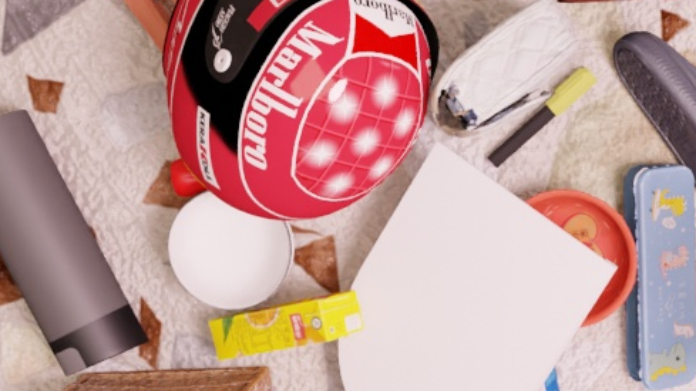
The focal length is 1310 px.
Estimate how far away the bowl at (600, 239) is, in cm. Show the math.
Edges: (549, 190), (607, 318)
Actual span ≈ 12.9 cm
Span in the image = √((607 − 549)² + (318 − 190)²) = 141 px
Distance from the camera = focal length × actual span ÷ span in the image = 1310 × 12.9 ÷ 141 = 119.9 cm
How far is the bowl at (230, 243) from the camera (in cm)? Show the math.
Edges: (168, 232), (284, 278)
Actual span ≈ 11.5 cm
Span in the image = √((284 − 168)² + (278 − 232)²) = 125 px
Distance from the camera = focal length × actual span ÷ span in the image = 1310 × 11.5 ÷ 125 = 120.5 cm
